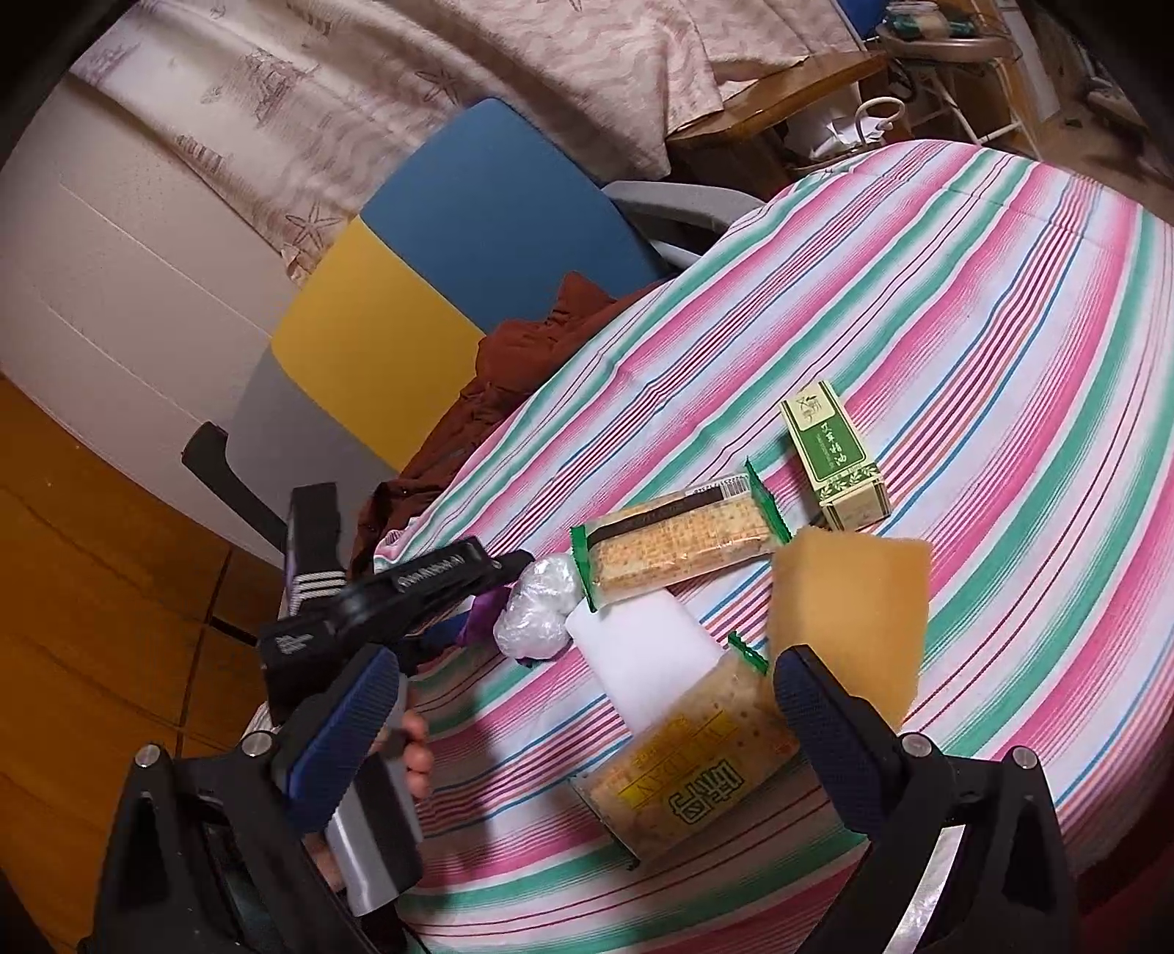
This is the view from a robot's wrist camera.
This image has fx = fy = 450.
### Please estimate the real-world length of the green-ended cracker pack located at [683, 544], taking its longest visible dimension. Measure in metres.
approximately 0.105 metres

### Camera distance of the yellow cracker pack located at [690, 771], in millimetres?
approximately 154 millimetres

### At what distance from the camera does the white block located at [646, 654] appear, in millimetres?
approximately 207 millimetres

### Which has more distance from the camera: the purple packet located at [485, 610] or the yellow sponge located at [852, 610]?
the purple packet

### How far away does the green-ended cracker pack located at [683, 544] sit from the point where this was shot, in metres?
approximately 0.212 metres

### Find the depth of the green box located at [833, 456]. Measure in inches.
approximately 6.9 inches

